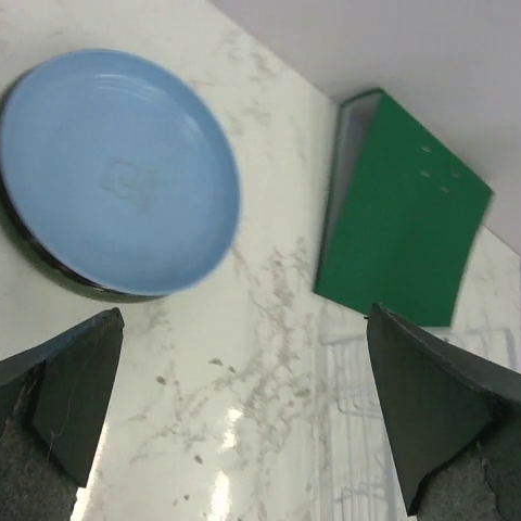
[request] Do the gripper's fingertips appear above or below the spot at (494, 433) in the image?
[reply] above
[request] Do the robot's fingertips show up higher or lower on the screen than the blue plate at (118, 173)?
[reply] lower
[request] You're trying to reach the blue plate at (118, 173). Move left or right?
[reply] left
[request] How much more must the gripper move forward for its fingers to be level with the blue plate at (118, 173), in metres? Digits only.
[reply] 0.200
